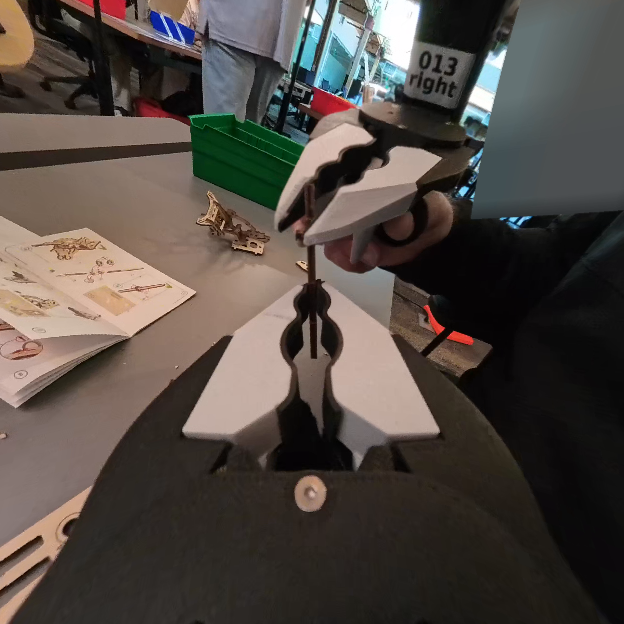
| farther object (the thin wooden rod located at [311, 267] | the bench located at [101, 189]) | bench |
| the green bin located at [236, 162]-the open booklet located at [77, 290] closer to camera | open booklet |
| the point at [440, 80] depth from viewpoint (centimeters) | 16.7 |
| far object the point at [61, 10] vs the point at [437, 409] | point at [61, 10] |
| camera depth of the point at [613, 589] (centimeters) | 13.3 |
